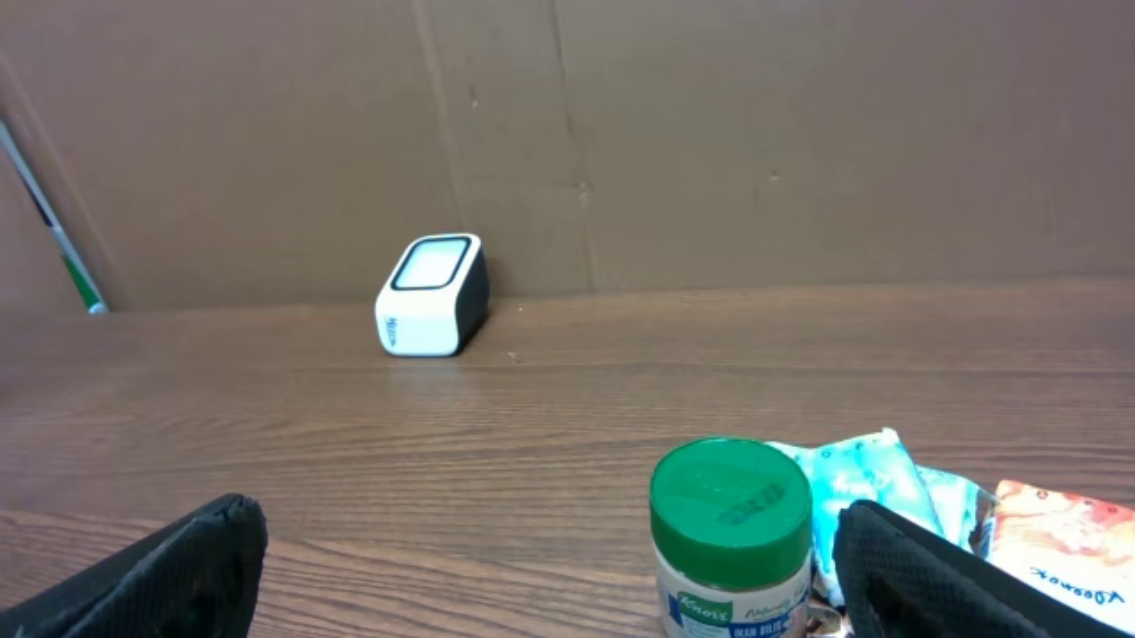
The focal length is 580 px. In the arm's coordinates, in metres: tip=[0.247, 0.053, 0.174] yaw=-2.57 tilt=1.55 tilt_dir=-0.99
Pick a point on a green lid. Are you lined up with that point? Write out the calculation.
Green lid: pixel (731, 493)
Where the gripper would land if it went straight down: below the image
Gap right in the image: about 0.053 m
Gap up in the image: about 0.111 m
Image right, in the arm's axes = (cos(yaw), sin(yaw)) = (cos(-2.57), sin(-2.57)) = (-0.841, -0.541)
Image up, in the arm's axes = (-sin(yaw), cos(yaw)) = (0.541, -0.841)
Move = gap right * image right + gap up * image up = 0.053 * (-0.841, -0.541) + 0.111 * (0.541, -0.841) = (0.015, -0.122) m
New position = tip + move = (0.247, 0.053) + (0.015, -0.122) = (0.262, -0.069) m
Length of the move = sqrt(0.015^2 + (-0.122)^2) = 0.123 m
Lined up (within 0.02 m)? 0.123 >= 0.02, so no
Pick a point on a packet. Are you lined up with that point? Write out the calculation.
Packet: pixel (1057, 537)
Where the gripper would land if it went straight down: below the image
Gap right in the image: about 0.201 m
Gap up in the image: about 0.120 m
Image right, in the arm's axes = (cos(yaw), sin(yaw)) = (cos(-2.57), sin(-2.57)) = (-0.841, -0.541)
Image up, in the arm's axes = (-sin(yaw), cos(yaw)) = (0.541, -0.841)
Move = gap right * image right + gap up * image up = 0.201 * (-0.841, -0.541) + 0.120 * (0.541, -0.841) = (-0.104, -0.210) m
New position = tip + move = (0.247, 0.053) + (-0.104, -0.210) = (0.143, -0.157) m
Length of the move = sqrt((-0.104)^2 + (-0.210)^2) = 0.234 m
Lined up (within 0.02 m)? 0.234 >= 0.02, so no
